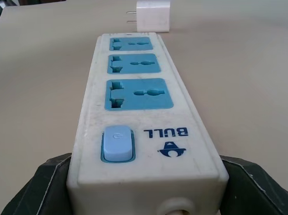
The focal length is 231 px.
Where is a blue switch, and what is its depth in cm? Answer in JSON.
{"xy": [116, 145], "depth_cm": 8.3}
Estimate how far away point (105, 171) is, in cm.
7.8
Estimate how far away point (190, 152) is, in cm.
8.4
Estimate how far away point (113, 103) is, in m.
0.117
